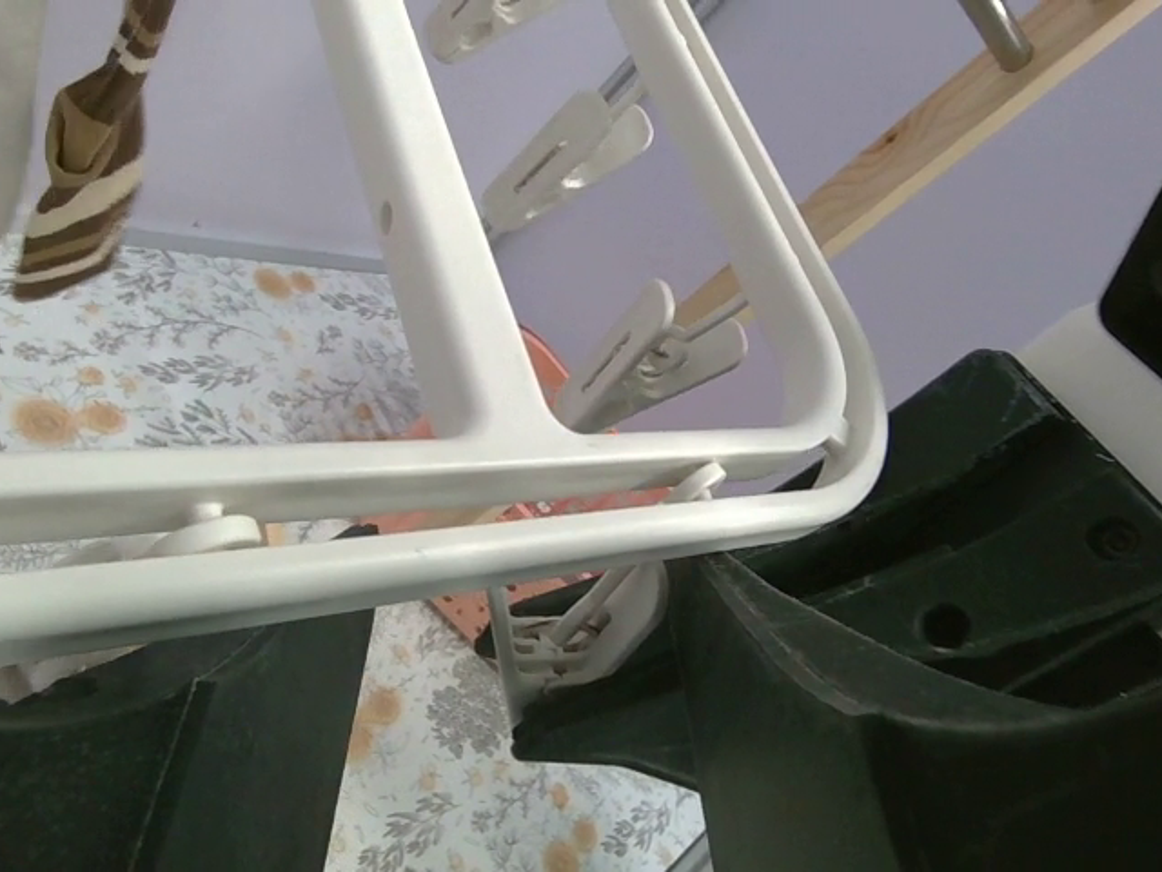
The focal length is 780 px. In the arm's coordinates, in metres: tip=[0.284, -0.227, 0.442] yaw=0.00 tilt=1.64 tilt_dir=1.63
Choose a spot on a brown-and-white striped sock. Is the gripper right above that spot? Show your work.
Brown-and-white striped sock: pixel (75, 227)
Spot straight below the gripper: (524, 542)
Offset right in the picture ≈ -0.120 m
Offset up in the picture ≈ 0.220 m
Picture right, in the arm's axes = (cos(yaw), sin(yaw)) = (cos(0.00), sin(0.00)) = (1.000, 0.000)
Picture up, in the arm's axes = (-sin(yaw), cos(yaw)) = (0.000, 1.000)
Move = offset right · picture right + offset up · picture up = -0.120 · (1.000, 0.000) + 0.220 · (0.000, 1.000) = (-0.120, 0.220) m
Goal = tip + move = (0.284, -0.227) + (-0.120, 0.220) = (0.164, -0.007) m
Length of the move = √((-0.120)² + 0.220²) = 0.251 m
Lined up (within 0.02 m)? 0.251 ≥ 0.02, so no
